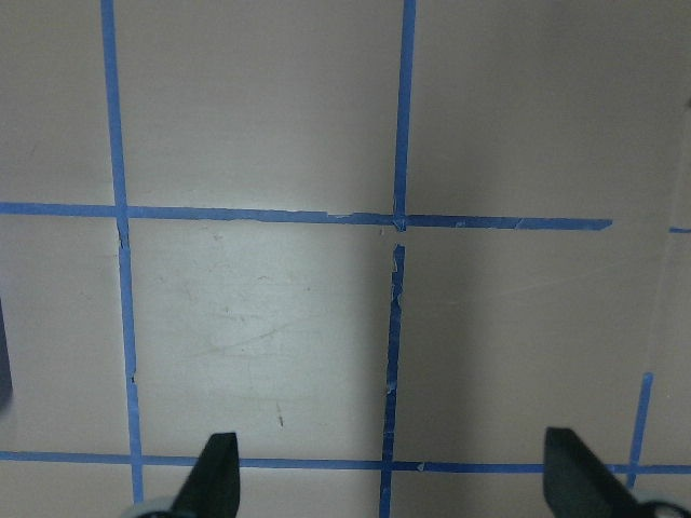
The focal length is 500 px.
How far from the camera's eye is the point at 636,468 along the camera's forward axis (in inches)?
19.29

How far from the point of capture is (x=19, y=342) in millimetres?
455

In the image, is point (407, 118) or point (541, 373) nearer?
point (407, 118)

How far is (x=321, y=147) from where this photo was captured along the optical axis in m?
0.420

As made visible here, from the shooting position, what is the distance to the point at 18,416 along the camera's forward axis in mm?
471

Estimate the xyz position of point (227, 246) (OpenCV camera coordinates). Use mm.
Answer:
(-106, -13, 438)

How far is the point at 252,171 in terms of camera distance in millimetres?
424

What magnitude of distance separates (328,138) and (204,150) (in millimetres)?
105

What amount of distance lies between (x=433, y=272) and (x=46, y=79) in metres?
0.360

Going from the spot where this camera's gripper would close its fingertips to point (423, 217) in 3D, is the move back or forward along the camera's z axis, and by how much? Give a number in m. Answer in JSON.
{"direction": "forward", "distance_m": 0.274}

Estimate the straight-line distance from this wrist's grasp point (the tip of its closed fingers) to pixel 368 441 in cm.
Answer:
34.1

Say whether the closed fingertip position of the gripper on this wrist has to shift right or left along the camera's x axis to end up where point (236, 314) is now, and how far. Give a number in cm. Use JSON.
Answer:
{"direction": "left", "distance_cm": 11.3}

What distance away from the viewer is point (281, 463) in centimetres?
48.5

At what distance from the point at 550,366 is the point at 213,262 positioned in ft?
1.056

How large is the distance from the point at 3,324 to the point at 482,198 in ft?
1.448

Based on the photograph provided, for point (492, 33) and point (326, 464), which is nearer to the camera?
point (492, 33)

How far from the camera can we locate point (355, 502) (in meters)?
0.494

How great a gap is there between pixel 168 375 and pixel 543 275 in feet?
1.157

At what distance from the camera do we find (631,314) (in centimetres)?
45.5

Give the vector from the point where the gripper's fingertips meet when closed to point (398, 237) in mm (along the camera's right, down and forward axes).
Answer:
(32, -78, 277)

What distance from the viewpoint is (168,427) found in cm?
47.5

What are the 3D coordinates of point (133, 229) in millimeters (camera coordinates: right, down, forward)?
(-186, -27, 434)

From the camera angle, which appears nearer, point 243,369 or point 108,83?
point 108,83

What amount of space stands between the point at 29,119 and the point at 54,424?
0.917 ft

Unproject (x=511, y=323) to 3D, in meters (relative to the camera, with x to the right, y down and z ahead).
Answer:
(0.148, 0.057, 0.456)
